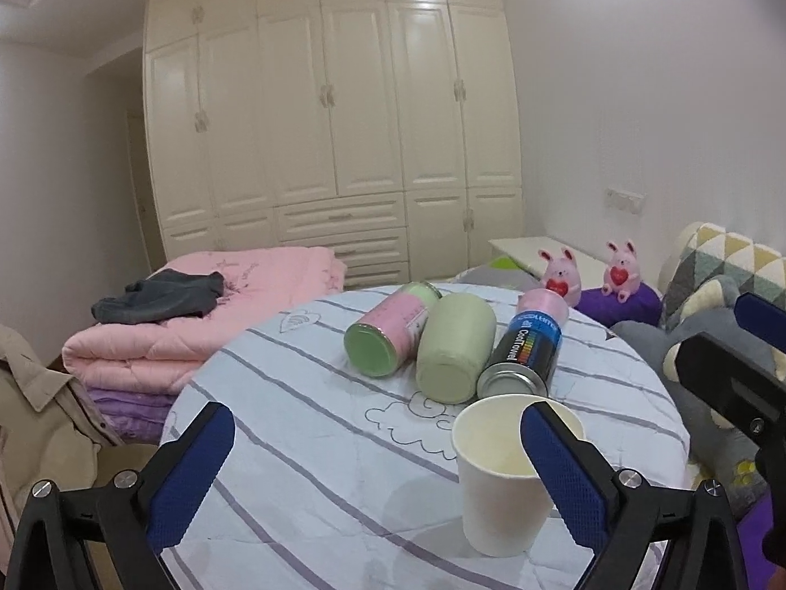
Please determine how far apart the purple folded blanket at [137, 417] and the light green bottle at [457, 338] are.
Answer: 104.0 cm
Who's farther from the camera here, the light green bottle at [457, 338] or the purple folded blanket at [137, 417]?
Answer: the purple folded blanket
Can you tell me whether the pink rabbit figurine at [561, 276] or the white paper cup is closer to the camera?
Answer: the white paper cup
